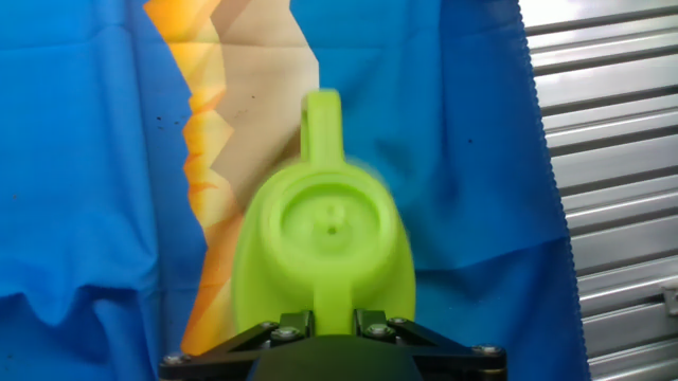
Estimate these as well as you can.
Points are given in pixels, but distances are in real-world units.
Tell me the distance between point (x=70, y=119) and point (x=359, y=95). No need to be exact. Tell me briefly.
I get 10 in.
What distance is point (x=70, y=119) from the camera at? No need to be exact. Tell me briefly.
Estimated at 16 in.
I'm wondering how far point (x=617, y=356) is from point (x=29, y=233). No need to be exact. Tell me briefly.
Somewhere around 21 in.
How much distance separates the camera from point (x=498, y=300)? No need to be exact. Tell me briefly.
Somewhere near 17 in.
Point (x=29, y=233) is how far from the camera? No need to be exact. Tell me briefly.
16 in, roughly.
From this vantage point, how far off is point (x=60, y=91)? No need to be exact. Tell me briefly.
Somewhere near 16 in.
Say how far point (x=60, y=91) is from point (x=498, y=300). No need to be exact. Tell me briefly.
Somewhere around 17 in.
